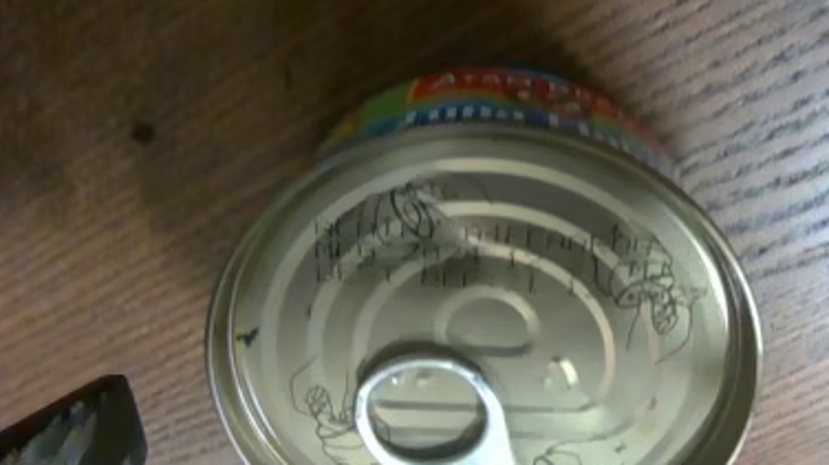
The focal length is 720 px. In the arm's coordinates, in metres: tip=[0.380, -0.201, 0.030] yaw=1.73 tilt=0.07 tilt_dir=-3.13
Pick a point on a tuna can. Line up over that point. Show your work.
Tuna can: pixel (486, 340)
Going straight down, the gripper lands at: (514, 376)
Offset right in the image ≈ -0.004 m
Offset up in the image ≈ 0.006 m
Image right, in the arm's axes = (cos(yaw), sin(yaw)) = (cos(1.73), sin(1.73)) = (-0.159, 0.987)
Image up, in the arm's axes = (-sin(yaw), cos(yaw)) = (-0.987, -0.159)
Move = offset right * image right + offset up * image up = -0.004 * (-0.159, 0.987) + 0.006 * (-0.987, -0.159) = (-0.005, -0.005) m
Target = tip + move = (0.380, -0.201) + (-0.005, -0.005) = (0.375, -0.206) m
Length of the move = sqrt((-0.005)^2 + (-0.005)^2) = 0.007 m
Lined up before moving (within 0.02 m)? 0.007 < 0.02, so yes
